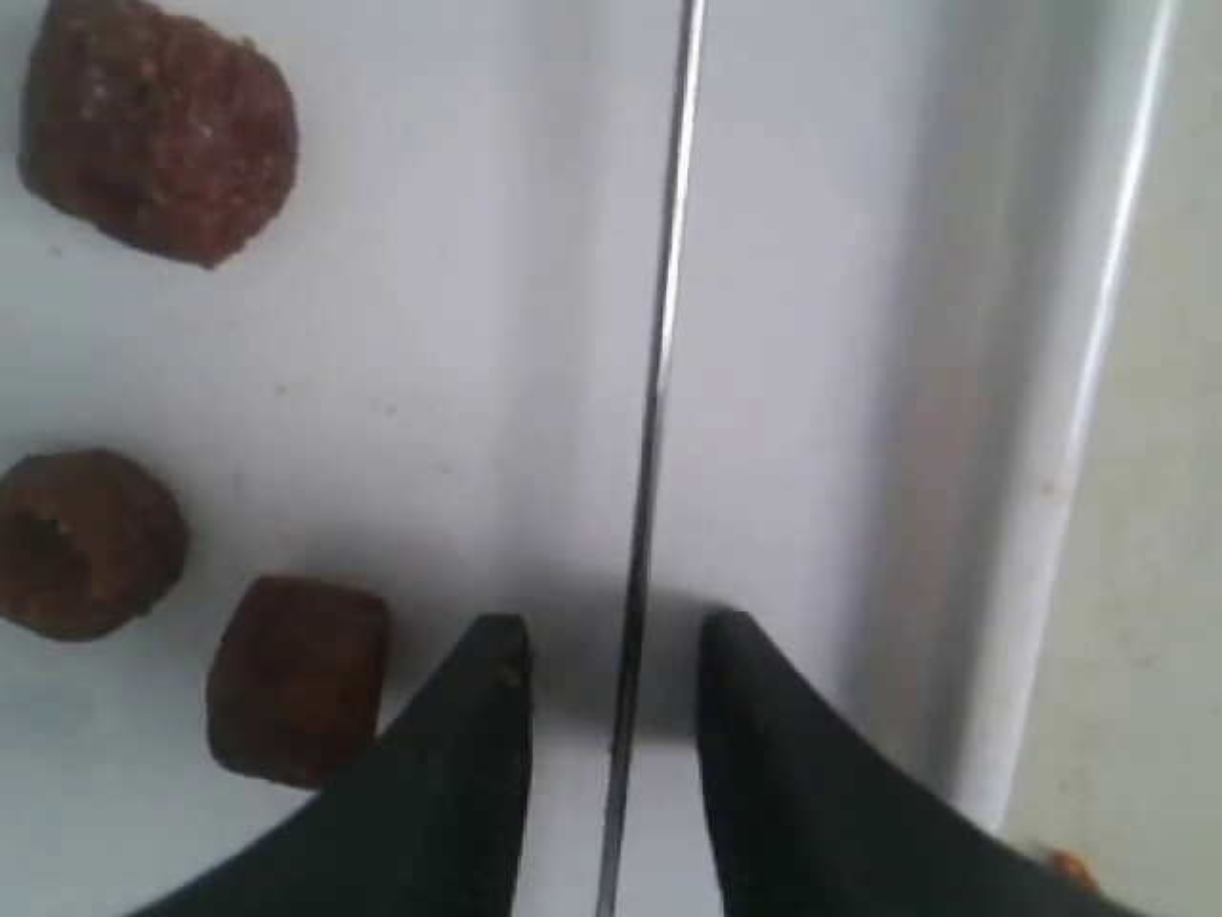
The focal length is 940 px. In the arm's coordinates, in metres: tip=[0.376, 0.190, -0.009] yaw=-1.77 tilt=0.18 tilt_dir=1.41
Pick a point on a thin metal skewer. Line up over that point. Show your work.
Thin metal skewer: pixel (642, 593)
Spot straight below the gripper: (625, 662)
Gap right in the image ≈ 0.001 m
Gap up in the image ≈ 0.009 m
Image right, in the arm's axes = (cos(yaw), sin(yaw)) = (cos(-1.77), sin(-1.77)) = (-0.198, -0.980)
Image up, in the arm's axes = (-sin(yaw), cos(yaw)) = (0.980, -0.198)
Move = gap right × image right + gap up × image up = 0.001 × (-0.198, -0.980) + 0.009 × (0.980, -0.198) = (0.009, -0.003) m
Target = tip + move = (0.376, 0.190) + (0.009, -0.003) = (0.385, 0.187) m
Distance to move = √(0.009² + (-0.003)²) = 0.009 m
Already lined up (within 0.02 m)? 0.009 < 0.02, so yes
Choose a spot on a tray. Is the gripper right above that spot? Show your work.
Tray: pixel (388, 402)
Spot straight below the gripper: (625, 662)
Gap right in the image ≈ -0.032 m
Gap up in the image ≈ 0.032 m
Image right, in the arm's axes = (cos(yaw), sin(yaw)) = (cos(-1.77), sin(-1.77)) = (-0.198, -0.980)
Image up, in the arm's axes = (-sin(yaw), cos(yaw)) = (0.980, -0.198)
Move = gap right × image right + gap up × image up = -0.032 × (-0.198, -0.980) + 0.032 × (0.980, -0.198) = (0.038, 0.025) m
Target = tip + move = (0.376, 0.190) + (0.038, 0.025) = (0.414, 0.215) m
Distance to move = √(0.038² + 0.025²) = 0.045 m
Lined up (within 0.02 m)? 0.045 ≥ 0.02, so no
